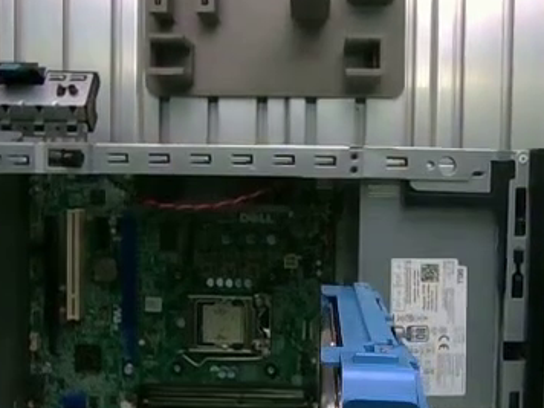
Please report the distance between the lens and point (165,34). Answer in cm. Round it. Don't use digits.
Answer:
Forty-five centimetres.
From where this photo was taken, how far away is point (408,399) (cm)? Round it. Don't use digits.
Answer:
Thirteen centimetres.
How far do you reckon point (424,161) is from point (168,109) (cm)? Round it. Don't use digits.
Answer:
Twenty-five centimetres.
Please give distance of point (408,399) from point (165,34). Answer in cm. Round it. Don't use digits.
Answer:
Thirty-eight centimetres.
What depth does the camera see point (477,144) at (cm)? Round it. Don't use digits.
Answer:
Forty-eight centimetres.
